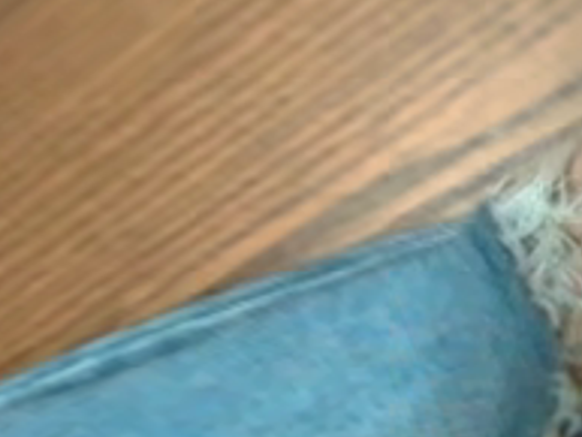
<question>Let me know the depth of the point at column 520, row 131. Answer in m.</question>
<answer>0.188</answer>
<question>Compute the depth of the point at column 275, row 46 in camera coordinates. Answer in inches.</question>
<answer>8.2</answer>
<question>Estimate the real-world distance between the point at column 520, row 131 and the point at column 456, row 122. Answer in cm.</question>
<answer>1.3</answer>
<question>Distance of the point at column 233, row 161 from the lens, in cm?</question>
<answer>21.3</answer>
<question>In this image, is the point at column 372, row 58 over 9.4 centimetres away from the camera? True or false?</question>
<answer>true</answer>
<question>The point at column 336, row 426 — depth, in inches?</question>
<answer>8.1</answer>
